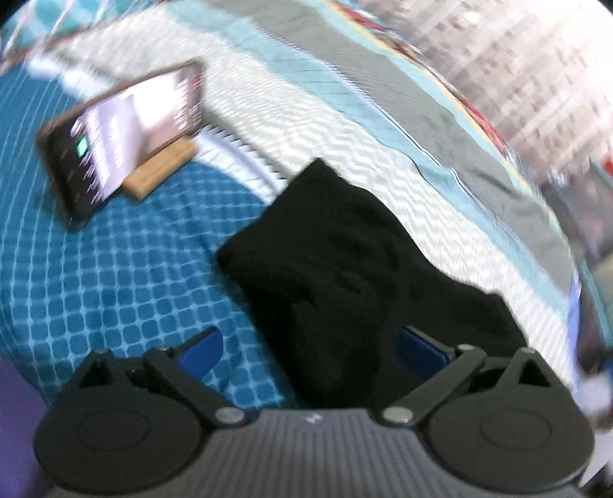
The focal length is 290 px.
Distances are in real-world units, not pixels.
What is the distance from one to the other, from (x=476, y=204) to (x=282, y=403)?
0.60 meters

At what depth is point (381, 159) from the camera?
1.358 feet

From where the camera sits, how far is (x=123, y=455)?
0.04m

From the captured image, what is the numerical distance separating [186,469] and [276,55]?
1.830ft

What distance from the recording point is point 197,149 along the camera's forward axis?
213 mm

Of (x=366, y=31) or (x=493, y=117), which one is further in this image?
(x=493, y=117)

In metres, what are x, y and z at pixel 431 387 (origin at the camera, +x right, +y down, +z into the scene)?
(0.032, 0.034, 0.069)

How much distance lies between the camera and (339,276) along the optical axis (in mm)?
199

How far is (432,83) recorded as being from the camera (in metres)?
0.62

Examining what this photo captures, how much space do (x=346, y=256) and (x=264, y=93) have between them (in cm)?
27.8

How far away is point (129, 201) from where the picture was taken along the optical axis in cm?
16.8

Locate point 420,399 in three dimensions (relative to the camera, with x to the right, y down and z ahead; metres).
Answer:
(0.027, 0.035, 0.064)

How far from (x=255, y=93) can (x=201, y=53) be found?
12.6cm

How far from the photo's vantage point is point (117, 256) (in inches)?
5.74

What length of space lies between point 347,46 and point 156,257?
2.032 feet

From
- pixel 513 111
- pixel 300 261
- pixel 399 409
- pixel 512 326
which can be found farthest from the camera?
pixel 513 111

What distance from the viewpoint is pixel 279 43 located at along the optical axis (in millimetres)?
418

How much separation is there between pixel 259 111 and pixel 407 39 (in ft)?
3.66

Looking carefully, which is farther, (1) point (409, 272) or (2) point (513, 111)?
(2) point (513, 111)

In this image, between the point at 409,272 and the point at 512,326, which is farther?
the point at 512,326

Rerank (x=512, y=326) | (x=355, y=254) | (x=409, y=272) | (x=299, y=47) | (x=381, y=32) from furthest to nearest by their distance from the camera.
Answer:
(x=381, y=32), (x=299, y=47), (x=512, y=326), (x=409, y=272), (x=355, y=254)

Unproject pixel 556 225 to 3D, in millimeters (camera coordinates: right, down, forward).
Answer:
(858, -136, 732)

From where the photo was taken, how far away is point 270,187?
23.6cm
